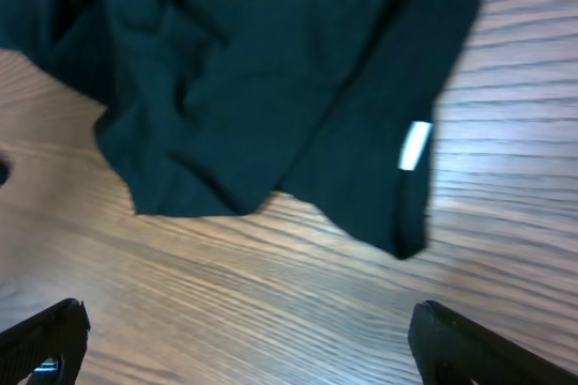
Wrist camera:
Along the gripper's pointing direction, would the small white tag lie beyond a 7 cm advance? yes
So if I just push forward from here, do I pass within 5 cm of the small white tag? no
